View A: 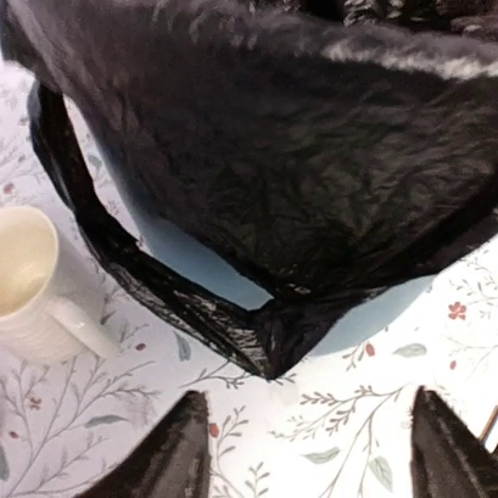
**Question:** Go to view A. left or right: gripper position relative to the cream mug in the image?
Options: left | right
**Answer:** right

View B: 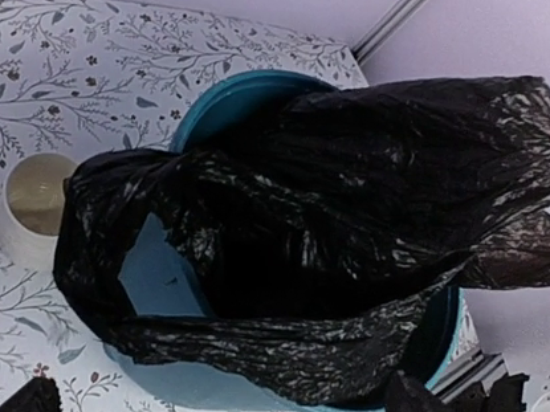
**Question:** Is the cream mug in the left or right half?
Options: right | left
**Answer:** left

